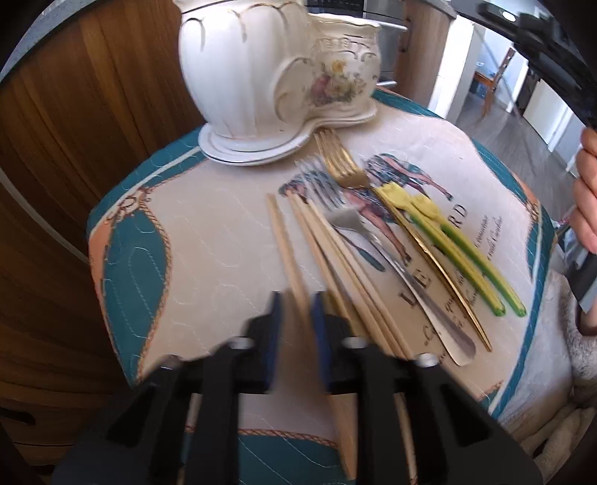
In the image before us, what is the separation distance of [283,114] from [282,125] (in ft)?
0.04

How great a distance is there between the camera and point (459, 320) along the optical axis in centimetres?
11.7

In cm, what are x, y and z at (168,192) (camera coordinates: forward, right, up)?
(16.9, -10.6, 4.4)

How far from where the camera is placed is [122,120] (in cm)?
27.1

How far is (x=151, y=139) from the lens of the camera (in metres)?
0.34

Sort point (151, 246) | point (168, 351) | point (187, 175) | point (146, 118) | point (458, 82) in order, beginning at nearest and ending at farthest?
point (168, 351)
point (151, 246)
point (187, 175)
point (146, 118)
point (458, 82)

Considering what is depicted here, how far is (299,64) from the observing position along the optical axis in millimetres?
109

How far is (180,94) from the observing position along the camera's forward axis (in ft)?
1.03

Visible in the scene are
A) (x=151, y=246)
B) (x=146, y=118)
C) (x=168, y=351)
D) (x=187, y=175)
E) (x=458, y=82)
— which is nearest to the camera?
(x=168, y=351)

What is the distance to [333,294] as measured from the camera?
13.1 cm

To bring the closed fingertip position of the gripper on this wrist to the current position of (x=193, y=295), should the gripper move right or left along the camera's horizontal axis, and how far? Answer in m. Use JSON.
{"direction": "left", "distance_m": 0.063}

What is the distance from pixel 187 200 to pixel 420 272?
0.585 ft

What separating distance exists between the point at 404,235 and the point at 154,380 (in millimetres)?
163

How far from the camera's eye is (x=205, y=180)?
17.7 cm

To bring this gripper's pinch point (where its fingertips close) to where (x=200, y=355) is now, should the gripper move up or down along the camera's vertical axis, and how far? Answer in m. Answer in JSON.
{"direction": "down", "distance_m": 0.028}

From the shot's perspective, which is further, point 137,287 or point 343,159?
point 343,159

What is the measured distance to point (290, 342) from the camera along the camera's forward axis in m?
0.12

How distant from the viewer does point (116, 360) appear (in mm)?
107

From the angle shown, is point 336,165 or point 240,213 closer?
point 240,213

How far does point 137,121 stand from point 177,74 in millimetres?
110

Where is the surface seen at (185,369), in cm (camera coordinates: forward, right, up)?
(6.3, -3.7, -4.2)

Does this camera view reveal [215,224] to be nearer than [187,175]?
Yes

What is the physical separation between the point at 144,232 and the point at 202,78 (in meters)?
0.12

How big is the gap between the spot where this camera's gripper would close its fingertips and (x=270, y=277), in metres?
0.02

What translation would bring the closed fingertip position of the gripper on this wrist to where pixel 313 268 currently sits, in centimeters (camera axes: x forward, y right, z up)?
(0.9, 1.1, 2.0)

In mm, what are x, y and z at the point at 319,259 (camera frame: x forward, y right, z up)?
(142, 15, -9)

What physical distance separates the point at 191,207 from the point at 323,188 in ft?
0.34
